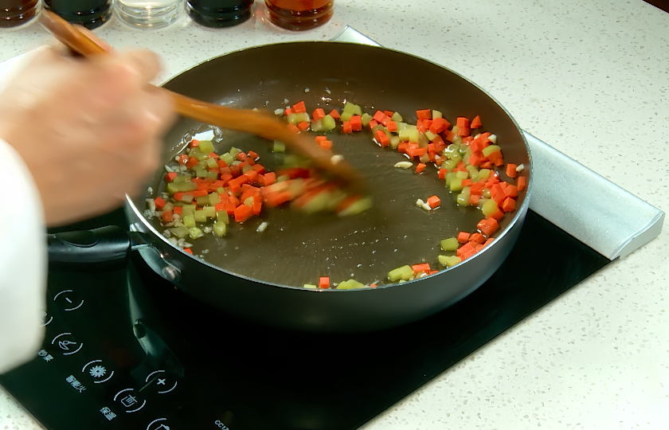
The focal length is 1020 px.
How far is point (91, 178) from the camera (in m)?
0.602
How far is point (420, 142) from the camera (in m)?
0.864
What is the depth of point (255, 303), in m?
0.658
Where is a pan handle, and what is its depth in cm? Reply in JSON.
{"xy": [90, 245], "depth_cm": 68.4}
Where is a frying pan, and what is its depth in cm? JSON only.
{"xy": [323, 240], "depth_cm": 77.0}
